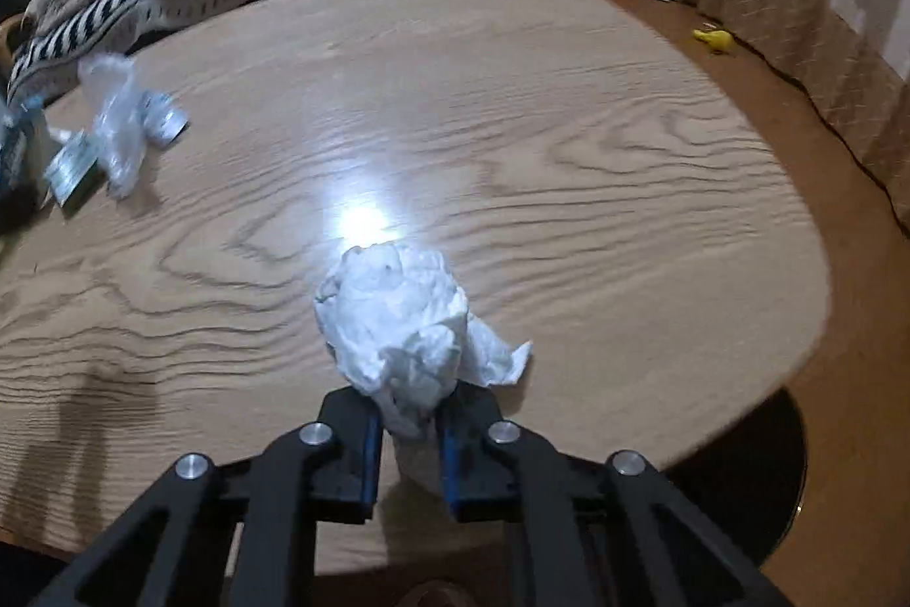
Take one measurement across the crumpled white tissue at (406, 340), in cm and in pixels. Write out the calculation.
Physical size ≈ 3.6 cm
Opposite edges: (357, 389), (461, 286)
Apparent size = √((461 − 357)² + (389 − 286)²) = 146 px
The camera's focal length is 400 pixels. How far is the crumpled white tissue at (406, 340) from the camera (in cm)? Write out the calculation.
Distance = focal length × physical size ÷ apparent size = 400 × 3.6 ÷ 146 = 9.9 cm
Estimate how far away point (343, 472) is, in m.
0.07
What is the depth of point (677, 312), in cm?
13.5
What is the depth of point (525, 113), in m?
0.21
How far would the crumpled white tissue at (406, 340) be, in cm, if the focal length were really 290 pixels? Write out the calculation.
Distance = focal length × physical size ÷ apparent size = 290 × 3.6 ÷ 146 = 7.2 cm
